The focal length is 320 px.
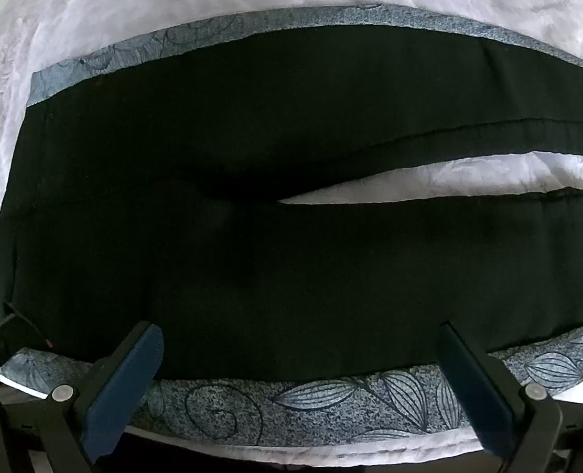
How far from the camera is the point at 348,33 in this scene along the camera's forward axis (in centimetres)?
23.7

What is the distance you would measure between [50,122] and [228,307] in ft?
0.945

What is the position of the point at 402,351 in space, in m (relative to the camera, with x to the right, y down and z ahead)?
(0.062, 0.065, 0.166)

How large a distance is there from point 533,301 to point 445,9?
0.957 feet

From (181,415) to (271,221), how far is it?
0.139 meters

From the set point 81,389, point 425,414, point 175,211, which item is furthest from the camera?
point 175,211

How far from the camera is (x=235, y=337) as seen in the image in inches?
6.95

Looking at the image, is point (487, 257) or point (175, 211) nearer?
point (487, 257)

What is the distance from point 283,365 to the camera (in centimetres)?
16.9

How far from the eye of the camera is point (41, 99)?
273 millimetres

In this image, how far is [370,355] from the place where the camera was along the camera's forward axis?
0.166 meters

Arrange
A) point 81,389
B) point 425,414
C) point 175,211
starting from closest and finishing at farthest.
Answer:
point 81,389 → point 425,414 → point 175,211

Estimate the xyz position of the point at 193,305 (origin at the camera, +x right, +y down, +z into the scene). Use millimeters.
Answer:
(-60, 42, 189)

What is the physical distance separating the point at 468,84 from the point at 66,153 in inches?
14.41

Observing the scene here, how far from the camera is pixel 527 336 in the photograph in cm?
16.1

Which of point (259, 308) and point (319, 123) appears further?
point (319, 123)

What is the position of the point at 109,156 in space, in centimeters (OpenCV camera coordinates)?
(-15.5, -6.7, 23.8)

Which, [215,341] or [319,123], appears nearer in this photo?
[215,341]

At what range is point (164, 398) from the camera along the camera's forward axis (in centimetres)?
17.3

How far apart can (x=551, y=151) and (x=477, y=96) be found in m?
0.086

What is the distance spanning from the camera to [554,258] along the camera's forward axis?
0.174 metres

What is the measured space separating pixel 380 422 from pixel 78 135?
1.117 ft

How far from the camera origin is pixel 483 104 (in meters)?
0.210
